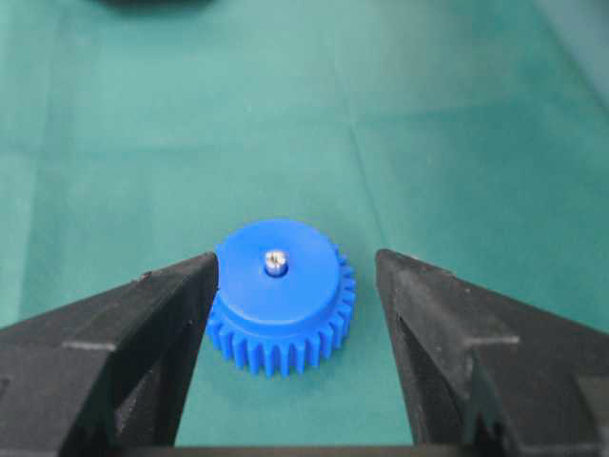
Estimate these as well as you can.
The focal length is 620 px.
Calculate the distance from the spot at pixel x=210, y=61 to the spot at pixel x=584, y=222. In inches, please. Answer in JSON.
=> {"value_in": 11.9}
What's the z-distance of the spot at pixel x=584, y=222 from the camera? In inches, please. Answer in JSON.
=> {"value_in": 15.3}
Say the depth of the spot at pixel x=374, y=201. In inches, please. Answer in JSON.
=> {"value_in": 15.6}
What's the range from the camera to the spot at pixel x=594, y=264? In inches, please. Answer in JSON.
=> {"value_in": 14.5}
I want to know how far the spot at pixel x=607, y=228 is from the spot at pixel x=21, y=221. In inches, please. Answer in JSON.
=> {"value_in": 14.4}
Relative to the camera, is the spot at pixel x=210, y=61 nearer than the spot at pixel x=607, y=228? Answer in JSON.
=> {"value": false}
